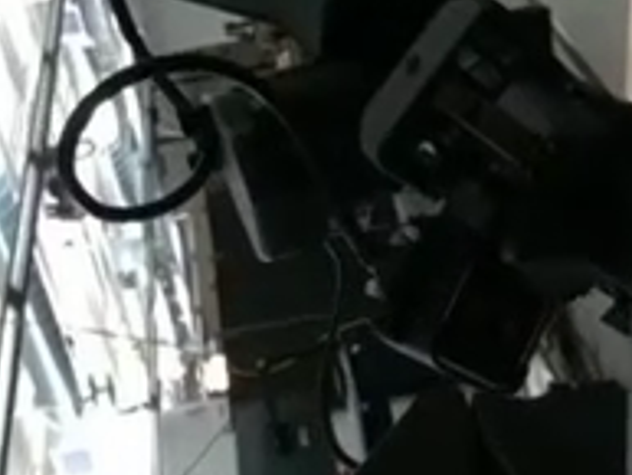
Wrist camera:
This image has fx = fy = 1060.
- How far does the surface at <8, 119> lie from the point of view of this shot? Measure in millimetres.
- 5176 millimetres
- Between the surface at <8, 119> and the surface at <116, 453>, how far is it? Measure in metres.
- 1.683 metres
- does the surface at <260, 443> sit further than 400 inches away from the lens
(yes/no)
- no
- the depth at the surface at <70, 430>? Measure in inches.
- 186.7 inches
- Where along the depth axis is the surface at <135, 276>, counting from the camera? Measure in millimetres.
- 4993 millimetres
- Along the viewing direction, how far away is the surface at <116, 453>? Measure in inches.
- 186.5 inches
